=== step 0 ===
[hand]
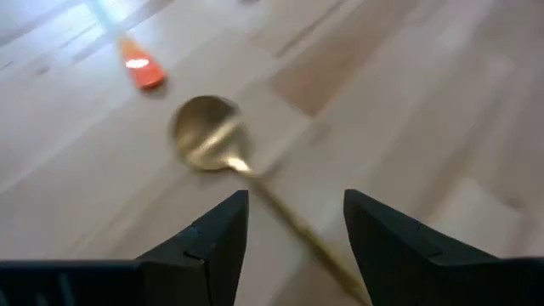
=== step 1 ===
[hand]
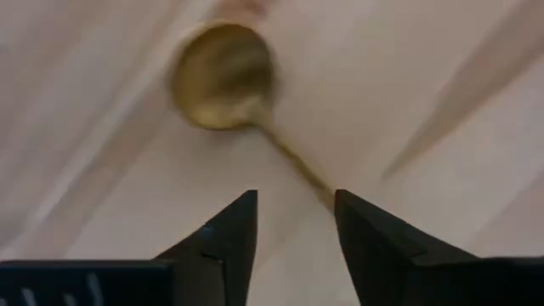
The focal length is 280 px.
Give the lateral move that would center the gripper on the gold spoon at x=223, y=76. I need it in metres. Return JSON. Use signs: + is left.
{"left_m": 0.029}
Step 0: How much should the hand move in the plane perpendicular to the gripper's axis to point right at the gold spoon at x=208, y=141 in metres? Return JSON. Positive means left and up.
{"left_m": 0.046, "up_m": 0.011}
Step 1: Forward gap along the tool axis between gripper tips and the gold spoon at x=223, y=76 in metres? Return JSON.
{"estimate_m": 0.010}
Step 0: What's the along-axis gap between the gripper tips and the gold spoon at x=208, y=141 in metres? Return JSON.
{"estimate_m": 0.049}
